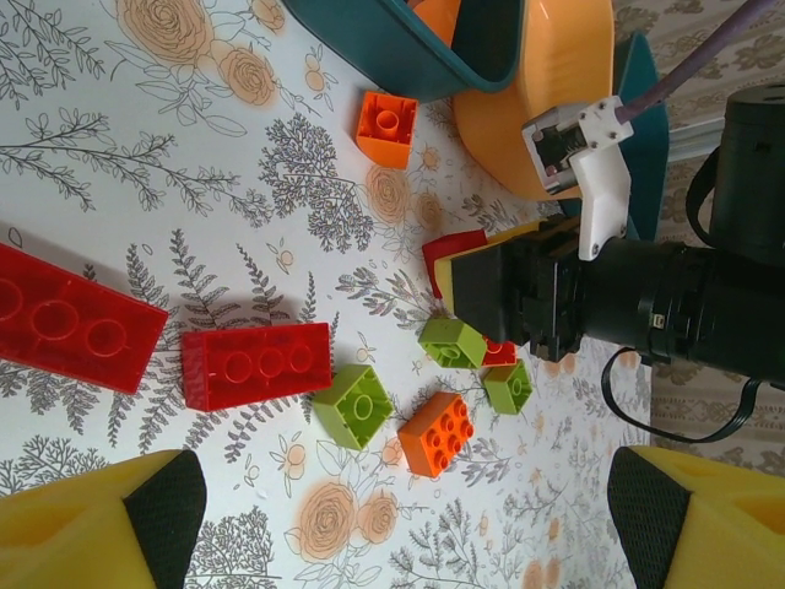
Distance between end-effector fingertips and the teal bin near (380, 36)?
Estimated at 22.7 centimetres.
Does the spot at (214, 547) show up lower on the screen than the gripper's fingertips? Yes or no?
Yes.
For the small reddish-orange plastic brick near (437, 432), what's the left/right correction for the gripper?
Should be 2.3 centimetres to the right.
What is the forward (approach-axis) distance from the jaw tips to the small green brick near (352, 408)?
Approx. 12.5 centimetres.
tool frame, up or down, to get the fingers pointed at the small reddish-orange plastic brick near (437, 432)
To aim directly at the small reddish-orange plastic brick near (437, 432), the end effector must shift, in its own frame, down.
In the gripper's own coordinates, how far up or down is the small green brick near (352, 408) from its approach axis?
In the end effector's frame, the vertical correction needed to align with the small green brick near (352, 408) is 8.6 centimetres down.
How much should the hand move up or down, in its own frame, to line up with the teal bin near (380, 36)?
The up/down move of the end effector in its own frame that lines it up with the teal bin near (380, 36) is 8.5 centimetres up.
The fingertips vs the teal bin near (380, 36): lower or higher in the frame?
The fingertips are lower in the frame.
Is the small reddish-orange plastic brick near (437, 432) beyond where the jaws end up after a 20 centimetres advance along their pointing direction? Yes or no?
no
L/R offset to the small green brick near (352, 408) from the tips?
Roughly 2.5 centimetres to the left for the small green brick near (352, 408).
